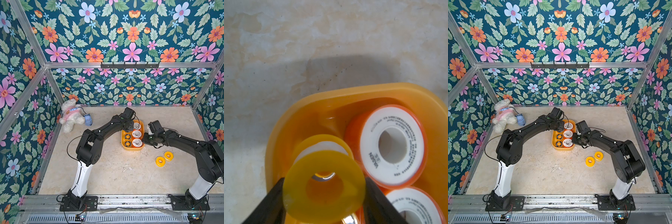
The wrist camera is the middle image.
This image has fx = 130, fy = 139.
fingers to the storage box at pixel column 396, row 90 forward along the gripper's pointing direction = 4.3 centimeters
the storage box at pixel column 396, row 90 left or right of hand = right
